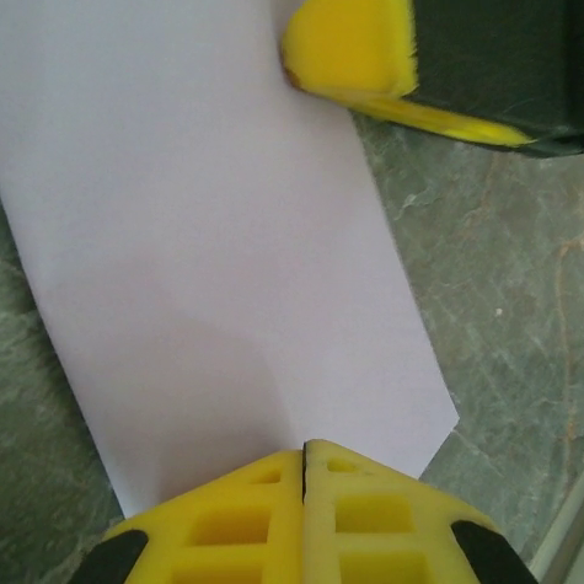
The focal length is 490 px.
How far to the side of the end effector does the paper seen at [212, 264] lie? Use a full sentence.

Measured left/right from the fingertips, the paper seen at [212, 264] sits 2 cm left.

Using the camera on the wrist, should the hand be nudged up or down to point right at the paper seen at [212, 264]? Use a full sentence.

Pointing the TCP at the paper seen at [212, 264] means moving it in the image up.

